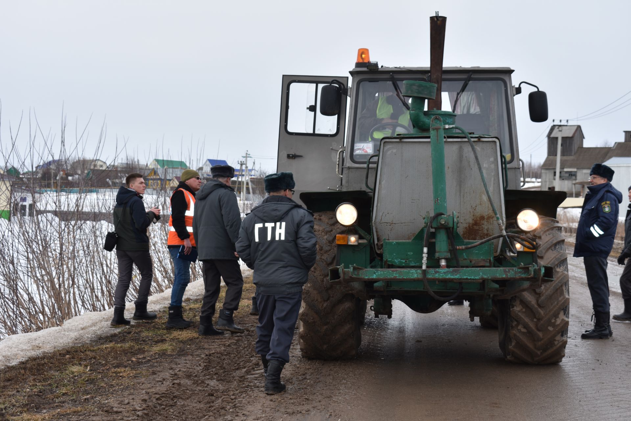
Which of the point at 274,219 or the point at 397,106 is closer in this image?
the point at 274,219

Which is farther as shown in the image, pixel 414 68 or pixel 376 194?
pixel 414 68

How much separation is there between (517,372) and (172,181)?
9.21 meters

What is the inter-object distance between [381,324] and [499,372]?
8.69 ft

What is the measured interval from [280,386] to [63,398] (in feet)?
5.32

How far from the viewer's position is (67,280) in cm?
881

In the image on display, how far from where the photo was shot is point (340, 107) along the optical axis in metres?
6.92

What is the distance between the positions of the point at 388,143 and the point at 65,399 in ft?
10.7

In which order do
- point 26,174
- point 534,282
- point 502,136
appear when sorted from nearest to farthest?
1. point 534,282
2. point 502,136
3. point 26,174

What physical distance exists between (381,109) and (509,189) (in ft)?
5.24

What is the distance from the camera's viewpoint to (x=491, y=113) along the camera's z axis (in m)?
6.48

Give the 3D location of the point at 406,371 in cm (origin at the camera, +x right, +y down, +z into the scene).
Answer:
(82, 144, 548)

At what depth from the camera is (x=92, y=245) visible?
30.8 feet

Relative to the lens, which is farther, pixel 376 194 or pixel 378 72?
pixel 378 72

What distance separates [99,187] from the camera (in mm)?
10070

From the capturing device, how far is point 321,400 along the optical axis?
4.57 meters

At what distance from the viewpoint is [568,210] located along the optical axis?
121ft

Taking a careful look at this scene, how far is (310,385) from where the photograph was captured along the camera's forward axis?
499cm

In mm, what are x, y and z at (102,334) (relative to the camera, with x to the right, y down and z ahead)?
(-2410, 1405, 6945)

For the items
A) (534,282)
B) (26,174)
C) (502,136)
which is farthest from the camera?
(26,174)

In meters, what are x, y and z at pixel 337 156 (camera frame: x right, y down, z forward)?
(0.27, -0.68, 7.76)

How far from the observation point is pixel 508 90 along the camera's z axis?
6535 mm

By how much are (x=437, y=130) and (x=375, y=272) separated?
1283mm
